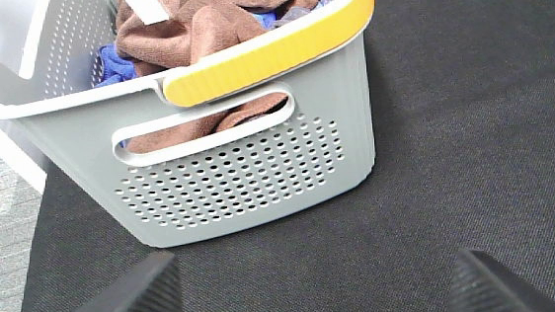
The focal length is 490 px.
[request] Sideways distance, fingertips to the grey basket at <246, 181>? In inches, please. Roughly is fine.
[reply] Roughly 2 inches left for the grey basket at <246, 181>.
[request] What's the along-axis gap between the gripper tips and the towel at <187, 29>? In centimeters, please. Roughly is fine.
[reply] 35 centimeters more.
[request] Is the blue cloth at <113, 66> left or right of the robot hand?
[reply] Left.
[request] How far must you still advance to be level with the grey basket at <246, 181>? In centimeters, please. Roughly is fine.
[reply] Close to 25 centimeters.
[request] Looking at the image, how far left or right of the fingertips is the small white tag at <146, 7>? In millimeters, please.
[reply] Something like 131 millimeters left.
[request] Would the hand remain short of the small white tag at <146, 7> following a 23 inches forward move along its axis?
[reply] nope
